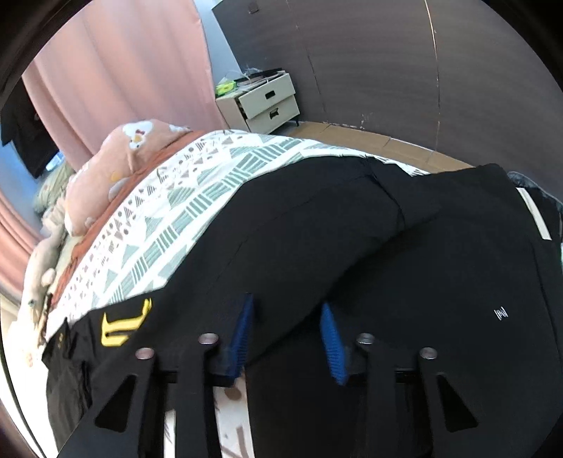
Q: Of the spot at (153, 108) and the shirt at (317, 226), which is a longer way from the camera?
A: spot at (153, 108)
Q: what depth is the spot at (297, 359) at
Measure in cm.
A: 10.1
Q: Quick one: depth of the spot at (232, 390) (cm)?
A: 15.6
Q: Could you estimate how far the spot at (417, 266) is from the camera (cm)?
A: 11.1
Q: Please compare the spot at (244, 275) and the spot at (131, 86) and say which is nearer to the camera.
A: spot at (244, 275)
